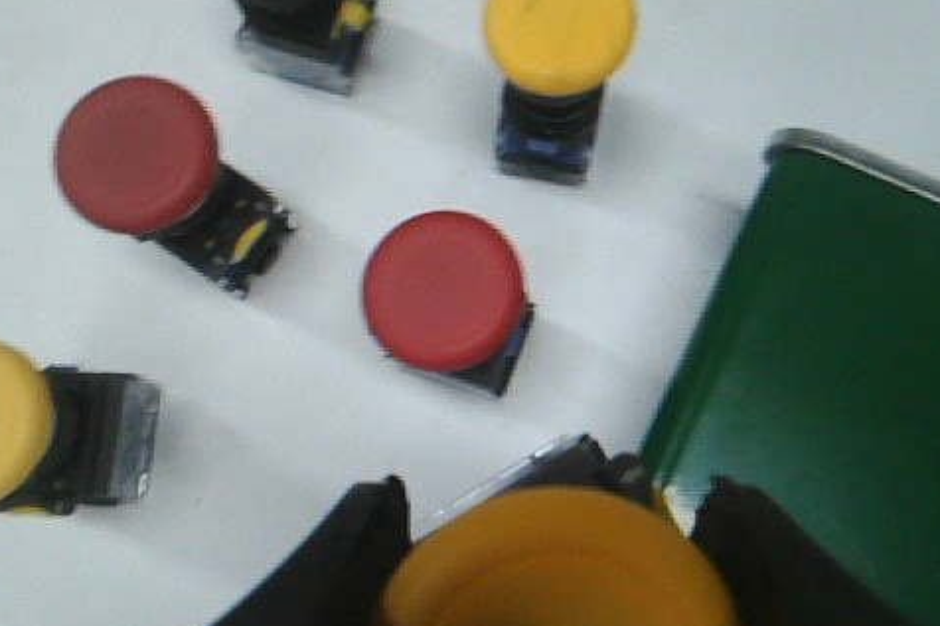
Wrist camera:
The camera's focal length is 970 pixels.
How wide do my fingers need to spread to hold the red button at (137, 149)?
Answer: 3.8 cm.
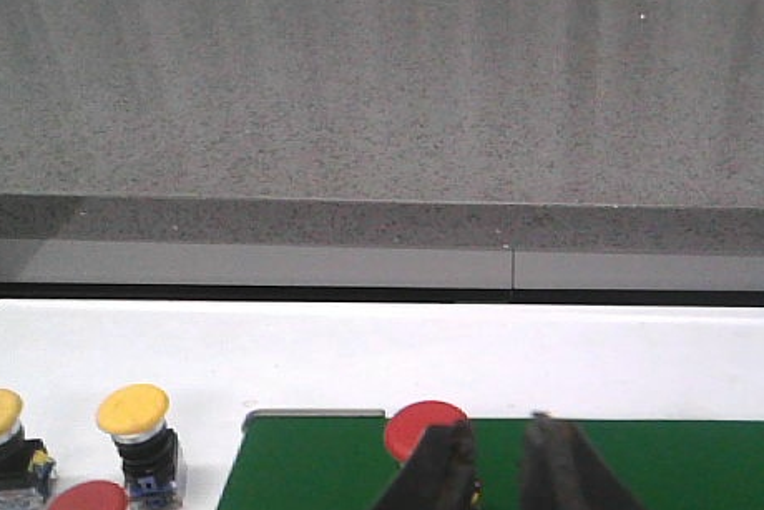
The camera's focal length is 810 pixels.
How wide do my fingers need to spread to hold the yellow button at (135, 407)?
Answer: 3.6 cm.
